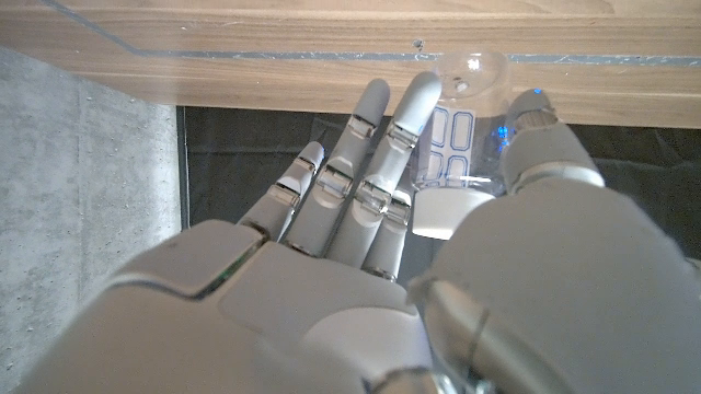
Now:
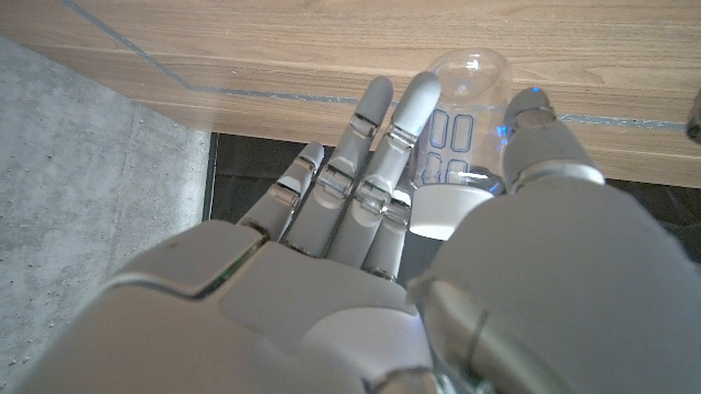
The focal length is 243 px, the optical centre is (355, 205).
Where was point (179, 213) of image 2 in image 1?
[154, 199]
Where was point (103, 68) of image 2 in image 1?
[21, 33]
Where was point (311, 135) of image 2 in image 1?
[288, 100]
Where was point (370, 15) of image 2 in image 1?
out of view
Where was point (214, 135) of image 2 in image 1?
[179, 108]
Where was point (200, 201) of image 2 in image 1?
[176, 184]
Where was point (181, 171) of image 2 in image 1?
[148, 152]
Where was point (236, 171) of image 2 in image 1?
[209, 147]
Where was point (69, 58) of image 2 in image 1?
out of view
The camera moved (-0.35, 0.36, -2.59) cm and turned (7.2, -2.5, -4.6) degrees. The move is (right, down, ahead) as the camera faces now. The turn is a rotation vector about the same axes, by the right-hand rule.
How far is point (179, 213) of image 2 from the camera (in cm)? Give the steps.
In image 1: (154, 199)
Lens distortion: small
Corrected for the turn = (154, 199) rotated by (-7.2, 2.5, 4.6) degrees = (171, 214)
Shift in x = 171 − 179 = -8 px, too small to triangulate
Estimated depth ≈ 70.5 cm
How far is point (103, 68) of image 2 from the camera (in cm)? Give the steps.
In image 1: (21, 33)
Lens distortion: small, but non-square pixels can throw off triangulation
Estimated depth ≈ 40.9 cm
